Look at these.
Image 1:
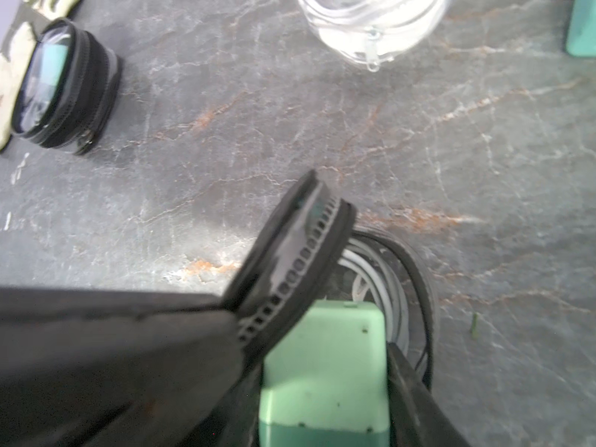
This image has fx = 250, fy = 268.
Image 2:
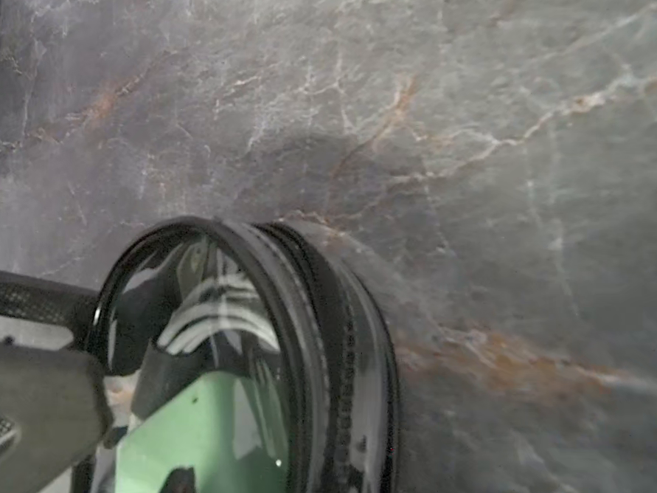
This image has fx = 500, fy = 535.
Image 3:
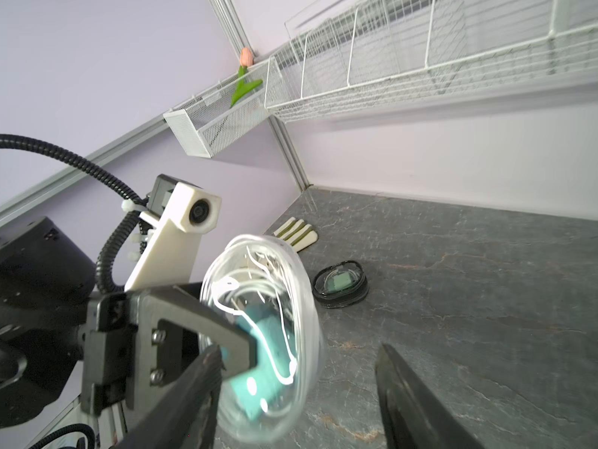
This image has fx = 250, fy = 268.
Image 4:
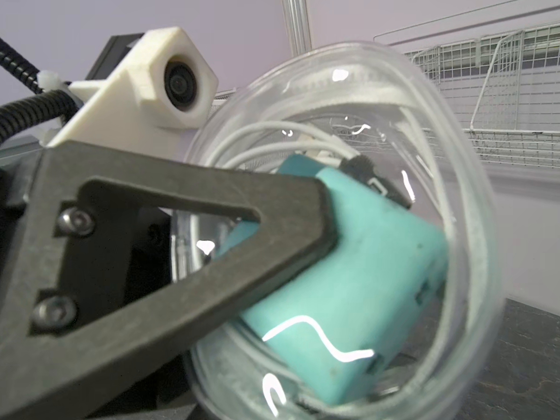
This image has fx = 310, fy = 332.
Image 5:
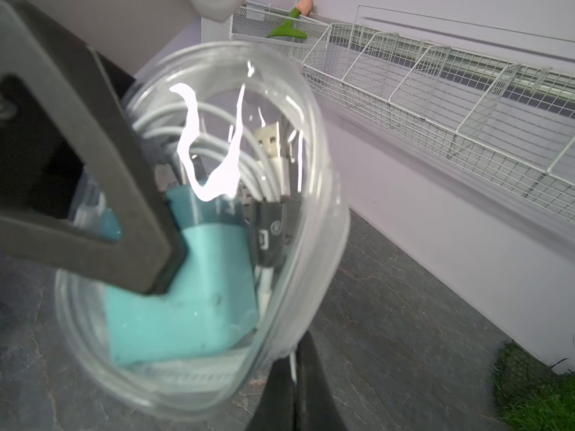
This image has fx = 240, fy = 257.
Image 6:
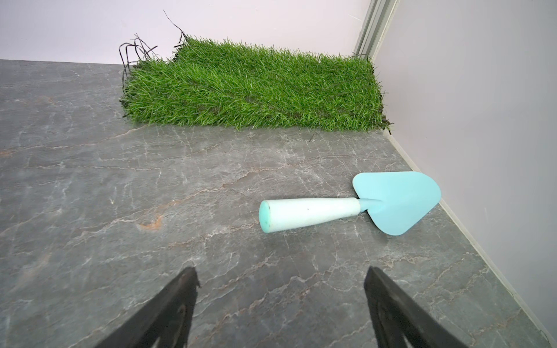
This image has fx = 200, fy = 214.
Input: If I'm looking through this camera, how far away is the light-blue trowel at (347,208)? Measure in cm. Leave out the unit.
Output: 19.1
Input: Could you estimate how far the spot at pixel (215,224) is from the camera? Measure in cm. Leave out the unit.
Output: 18.1
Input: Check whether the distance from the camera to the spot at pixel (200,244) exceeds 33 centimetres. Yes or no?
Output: No.
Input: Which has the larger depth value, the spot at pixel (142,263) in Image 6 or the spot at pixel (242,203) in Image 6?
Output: spot at pixel (242,203) in Image 6
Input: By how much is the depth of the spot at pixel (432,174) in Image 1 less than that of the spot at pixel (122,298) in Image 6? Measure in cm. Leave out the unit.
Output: 2.1
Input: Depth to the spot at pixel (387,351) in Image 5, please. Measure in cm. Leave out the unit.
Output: 41.0
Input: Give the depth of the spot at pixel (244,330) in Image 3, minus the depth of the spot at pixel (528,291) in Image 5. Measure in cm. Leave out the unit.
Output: -29.6
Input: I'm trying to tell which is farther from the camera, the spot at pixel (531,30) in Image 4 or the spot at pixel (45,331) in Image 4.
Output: spot at pixel (531,30) in Image 4
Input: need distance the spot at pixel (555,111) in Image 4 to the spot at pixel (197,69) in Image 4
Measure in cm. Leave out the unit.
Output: 51.2
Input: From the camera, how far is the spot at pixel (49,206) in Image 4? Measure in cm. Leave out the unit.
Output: 7.3
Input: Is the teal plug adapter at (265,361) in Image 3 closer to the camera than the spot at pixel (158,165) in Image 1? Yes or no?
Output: Yes.
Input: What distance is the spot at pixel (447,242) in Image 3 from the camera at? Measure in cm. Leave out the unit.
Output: 48.5
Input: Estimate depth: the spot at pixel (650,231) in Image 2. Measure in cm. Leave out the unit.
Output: 9.9
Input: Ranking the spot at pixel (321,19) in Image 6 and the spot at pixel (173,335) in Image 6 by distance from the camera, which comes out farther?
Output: spot at pixel (321,19) in Image 6
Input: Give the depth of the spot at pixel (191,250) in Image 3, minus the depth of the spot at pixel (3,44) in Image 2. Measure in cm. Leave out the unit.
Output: -5.0
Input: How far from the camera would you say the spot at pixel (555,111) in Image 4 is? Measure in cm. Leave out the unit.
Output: 42.4
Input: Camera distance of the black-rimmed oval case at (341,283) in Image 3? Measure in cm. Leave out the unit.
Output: 47.2
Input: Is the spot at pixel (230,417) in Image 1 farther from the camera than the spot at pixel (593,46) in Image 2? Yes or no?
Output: No.
